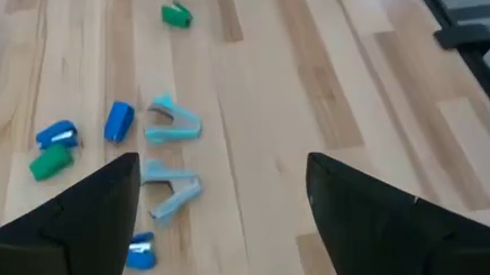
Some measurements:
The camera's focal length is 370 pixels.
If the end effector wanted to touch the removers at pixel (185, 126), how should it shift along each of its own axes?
left 17 millimetres / down 91 millimetres / forward 243 millimetres
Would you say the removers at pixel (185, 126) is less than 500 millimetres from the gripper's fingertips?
yep
